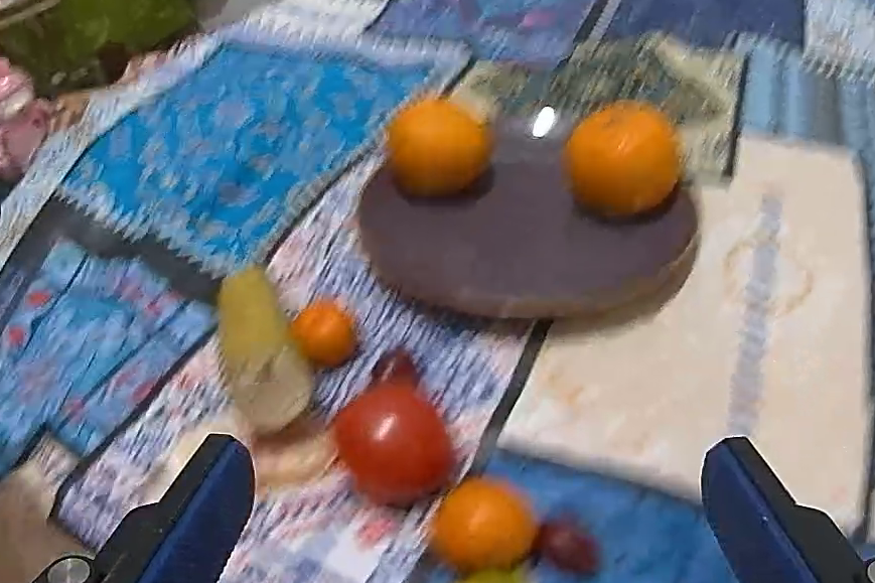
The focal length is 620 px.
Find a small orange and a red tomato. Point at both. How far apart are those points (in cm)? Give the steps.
Small orange: at (483, 528), depth ≈ 20.2 cm
Red tomato: at (394, 445), depth ≈ 22.2 cm
Gap across the image ≈ 4.1 cm
Depth gap = 22.2 − 20.2 = 2.0 cm
Straight-line distance = √(gap across the image² + depth gap²) = √(4.1² + 2.0²) = 4.6 cm
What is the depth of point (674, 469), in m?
0.242
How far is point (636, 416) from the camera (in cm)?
26.2
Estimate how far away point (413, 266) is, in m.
0.315
